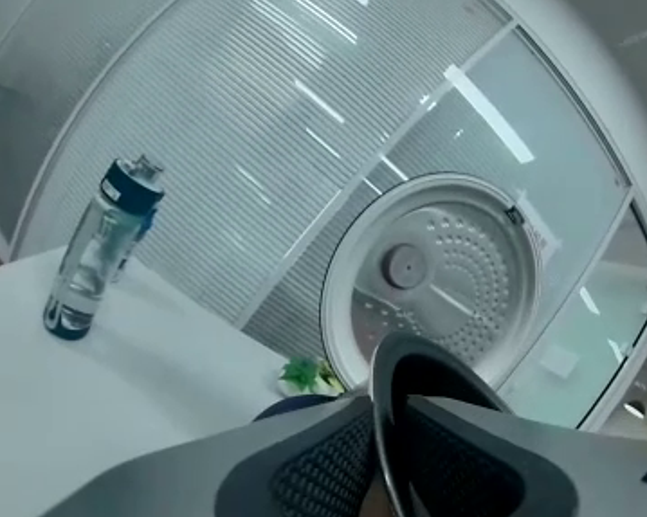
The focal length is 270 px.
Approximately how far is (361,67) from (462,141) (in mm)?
474

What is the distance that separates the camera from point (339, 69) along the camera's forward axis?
2.915 ft

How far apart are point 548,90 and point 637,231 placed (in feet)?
3.606

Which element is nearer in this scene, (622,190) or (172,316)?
(172,316)

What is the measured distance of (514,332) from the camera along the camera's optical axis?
0.917 feet

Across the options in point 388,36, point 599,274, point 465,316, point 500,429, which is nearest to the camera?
point 500,429

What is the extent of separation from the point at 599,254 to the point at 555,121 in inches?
27.82

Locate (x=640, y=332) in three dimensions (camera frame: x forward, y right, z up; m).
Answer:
(1.018, 2.063, -0.508)

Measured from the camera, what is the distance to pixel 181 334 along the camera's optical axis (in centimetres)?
51.8

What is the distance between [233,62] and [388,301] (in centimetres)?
106.7

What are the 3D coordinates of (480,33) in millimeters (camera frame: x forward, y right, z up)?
(856, 617, 999)

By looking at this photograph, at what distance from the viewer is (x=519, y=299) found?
276 mm

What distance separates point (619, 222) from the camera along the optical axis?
0.902m

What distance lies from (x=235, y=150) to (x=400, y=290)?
86.8cm

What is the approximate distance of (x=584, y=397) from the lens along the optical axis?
1.124m

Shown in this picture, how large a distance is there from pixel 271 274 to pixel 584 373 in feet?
6.155

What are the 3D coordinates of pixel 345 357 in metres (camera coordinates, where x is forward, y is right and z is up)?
(0.248, 0.018, -0.093)

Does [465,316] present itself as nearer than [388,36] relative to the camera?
Yes

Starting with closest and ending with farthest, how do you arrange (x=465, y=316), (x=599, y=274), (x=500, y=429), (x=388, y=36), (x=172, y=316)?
(x=500, y=429)
(x=465, y=316)
(x=172, y=316)
(x=388, y=36)
(x=599, y=274)

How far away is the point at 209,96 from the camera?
905 mm

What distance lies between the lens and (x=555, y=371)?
1.107m

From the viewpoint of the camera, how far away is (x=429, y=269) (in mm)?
257
